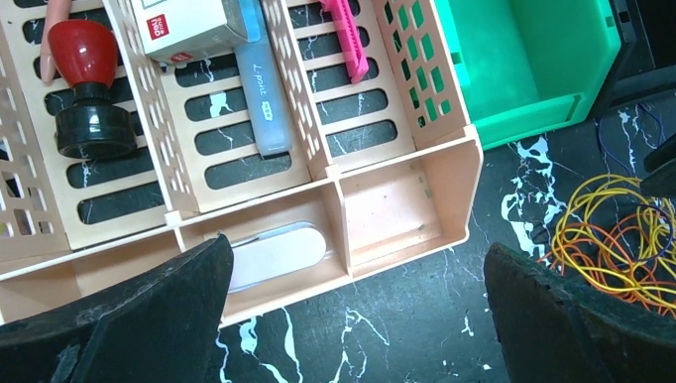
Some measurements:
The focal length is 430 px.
pixel (623, 135) camera distance ... 34.9 centimetres.
depth reading for pixel (552, 358) ... 9.2 centimetres.
range pixel (668, 285) to pixel (552, 358) ... 34.6 centimetres.
